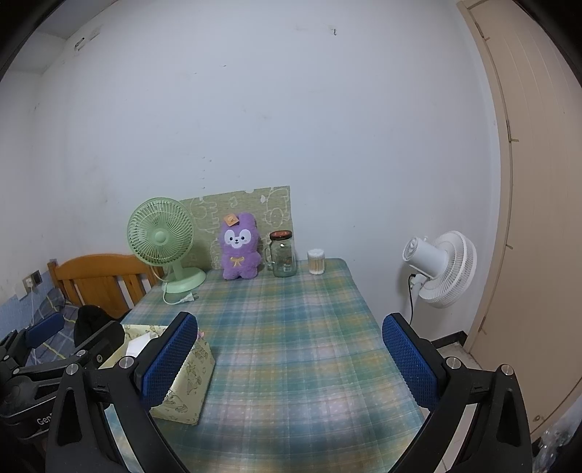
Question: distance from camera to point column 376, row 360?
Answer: approximately 36.1 cm

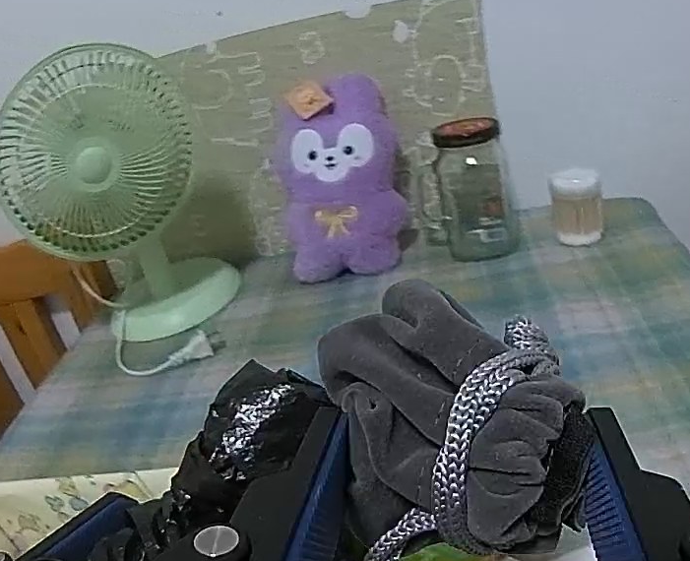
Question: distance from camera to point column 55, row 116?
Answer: approximately 51.4 cm

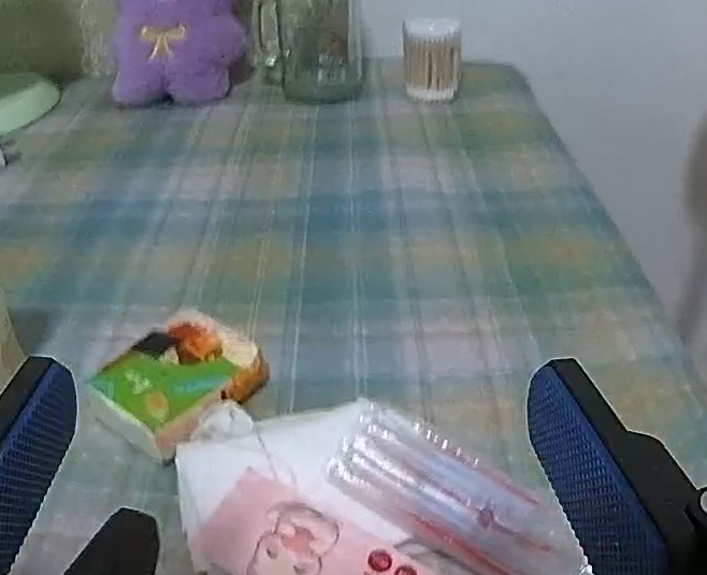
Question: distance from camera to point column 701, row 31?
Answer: approximately 67.0 cm

